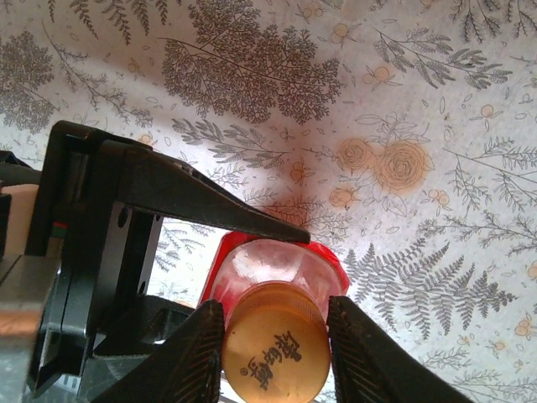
Q1. Need depth of the orange cap at x=273, y=357 from the camera. Use inches. Roughly is fine.
A1. Somewhere near 3 in.

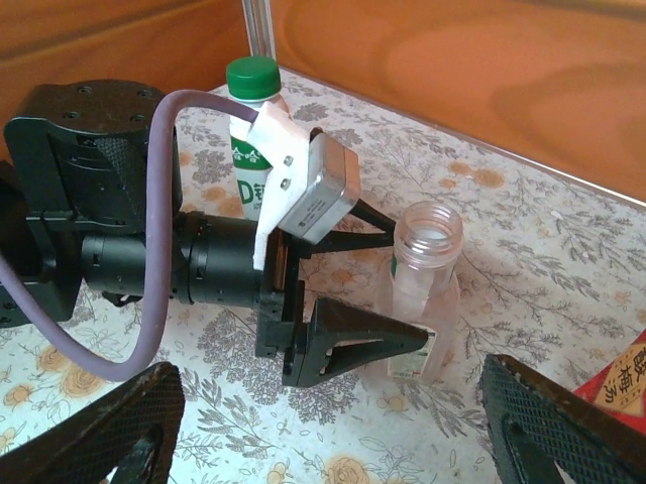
Q2. Need depth of the red bottle at x=618, y=381 from the camera. Use inches. Roughly is fine.
A2. Somewhere near 9 in.

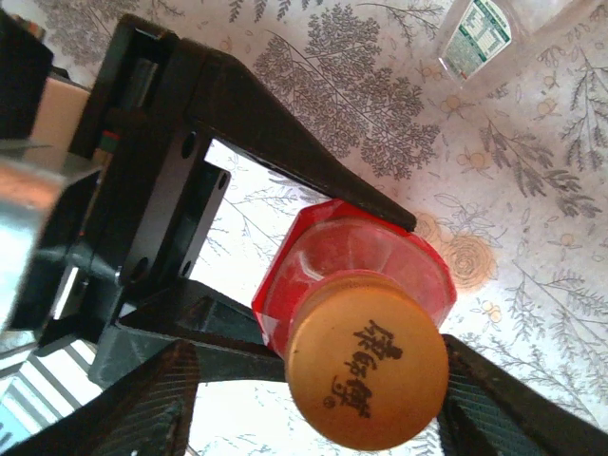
Q3. Need depth of the labelled bottle at x=480, y=33 from the camera. Use inches. Roughly is fine.
A3. Somewhere near 8 in.

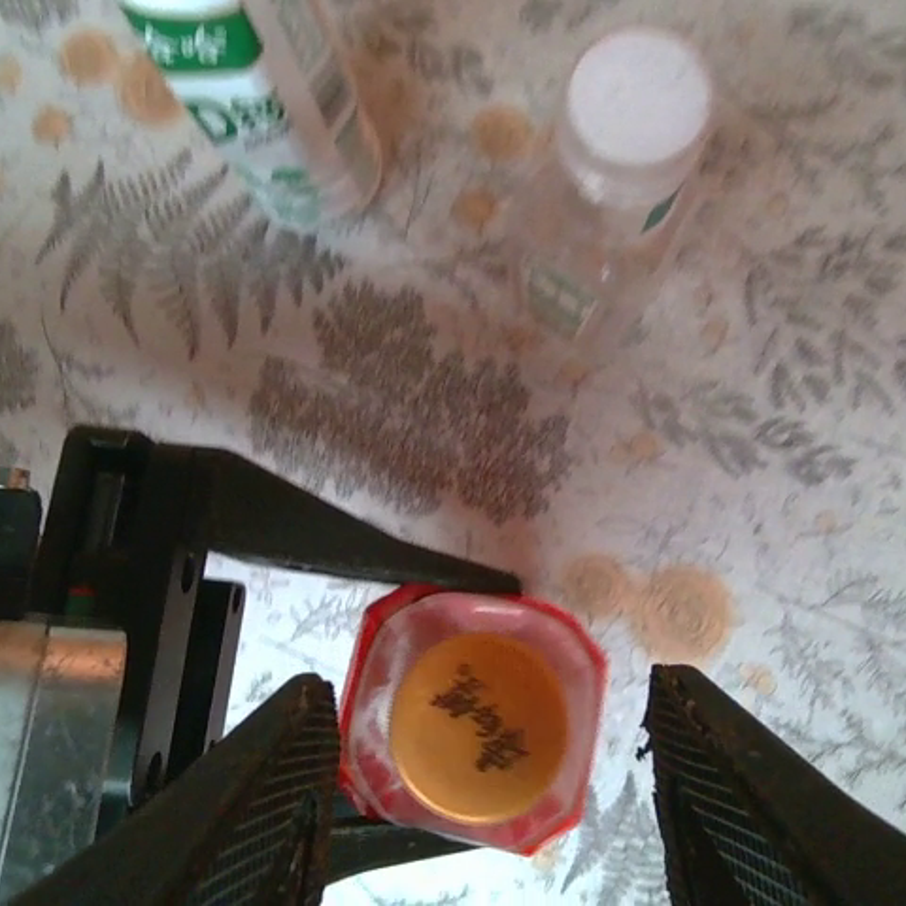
Q4. Need depth of the round white plastic cap from the camera. Use inches. Roughly is fine.
A4. Somewhere near 7 in.

